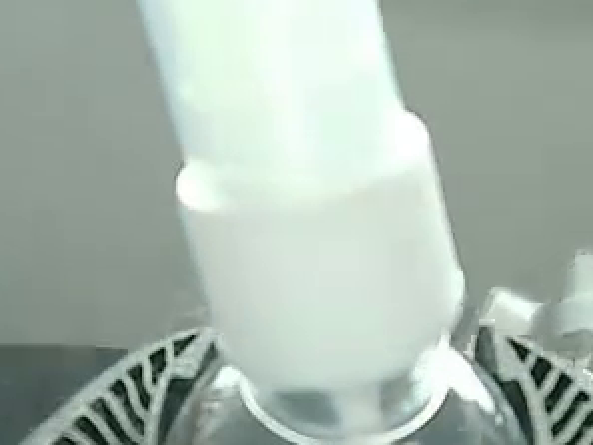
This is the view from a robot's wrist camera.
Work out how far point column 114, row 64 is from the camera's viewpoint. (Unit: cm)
Approximately 47.0 centimetres.

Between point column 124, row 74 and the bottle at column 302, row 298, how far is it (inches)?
It's about 15.9 inches.

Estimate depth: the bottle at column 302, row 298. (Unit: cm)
About 8.8 centimetres.

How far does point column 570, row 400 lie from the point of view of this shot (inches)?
About 4.1 inches from the camera.

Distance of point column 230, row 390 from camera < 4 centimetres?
no

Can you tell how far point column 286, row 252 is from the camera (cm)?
I'd say 8.7 centimetres.

